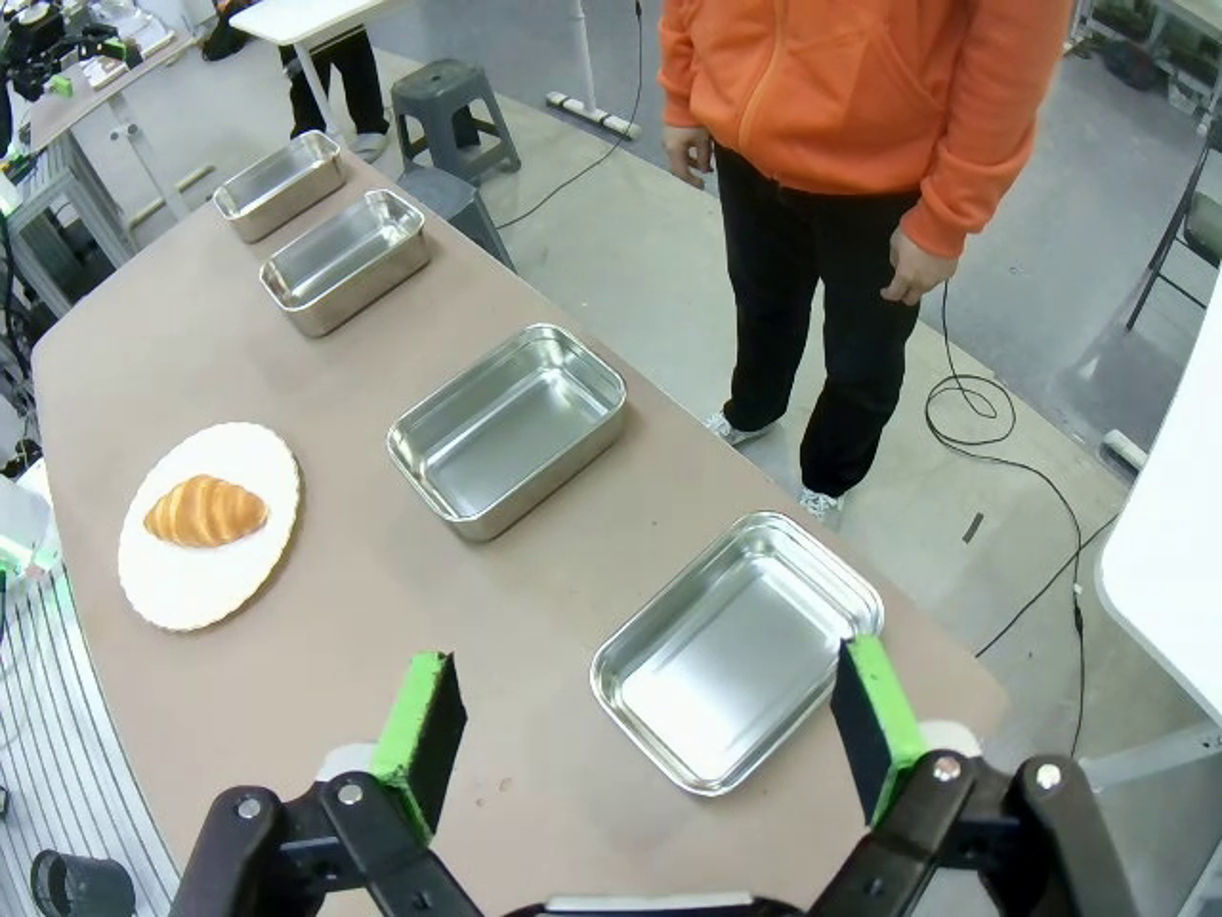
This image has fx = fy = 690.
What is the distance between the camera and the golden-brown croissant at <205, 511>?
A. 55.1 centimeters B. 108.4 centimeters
A.

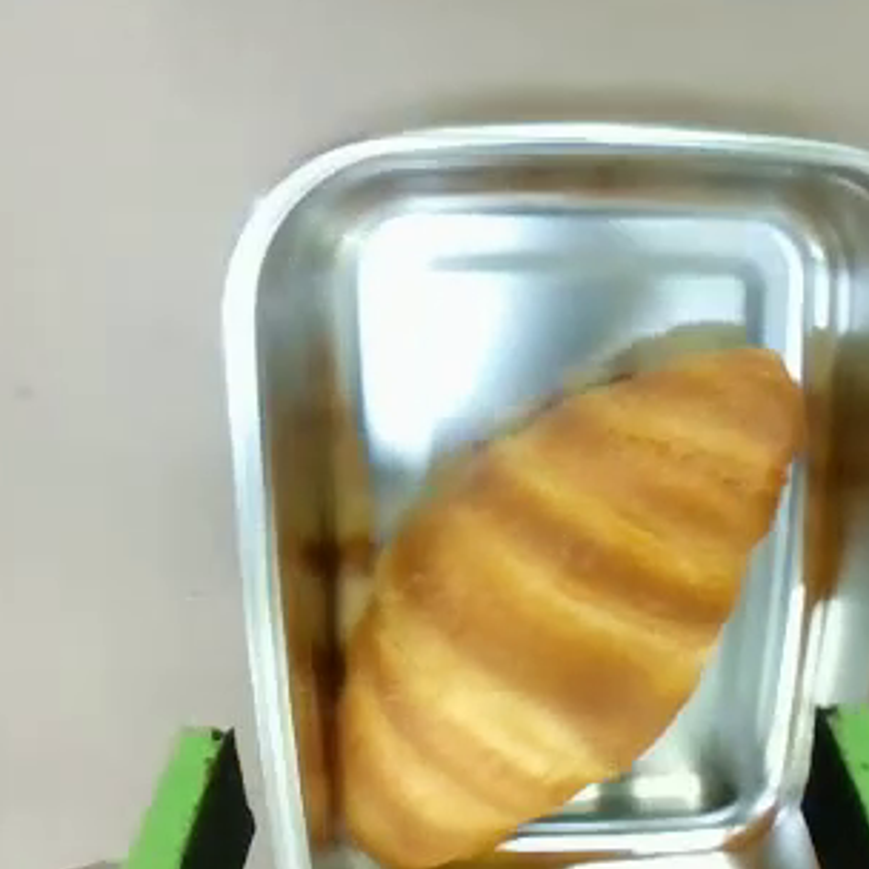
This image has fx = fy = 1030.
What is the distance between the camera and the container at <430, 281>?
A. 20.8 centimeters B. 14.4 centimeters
A.

